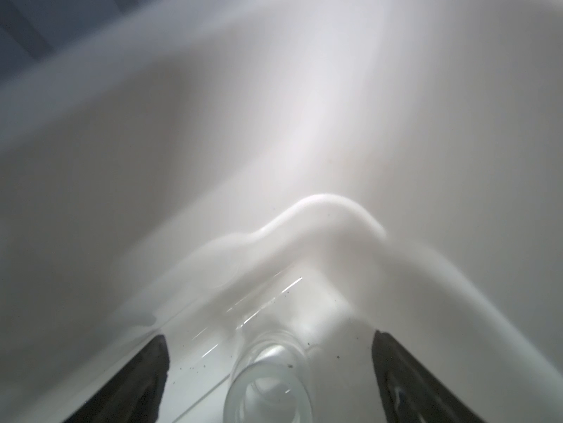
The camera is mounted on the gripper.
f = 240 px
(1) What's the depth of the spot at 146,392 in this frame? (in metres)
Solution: 0.077 metres
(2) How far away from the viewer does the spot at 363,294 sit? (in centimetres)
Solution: 18.1 centimetres
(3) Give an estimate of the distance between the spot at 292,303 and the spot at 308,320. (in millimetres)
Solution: 15 millimetres
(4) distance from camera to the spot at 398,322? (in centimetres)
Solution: 17.5 centimetres
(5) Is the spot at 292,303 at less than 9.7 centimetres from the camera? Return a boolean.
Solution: false
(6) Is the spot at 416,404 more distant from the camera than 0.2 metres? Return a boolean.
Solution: false
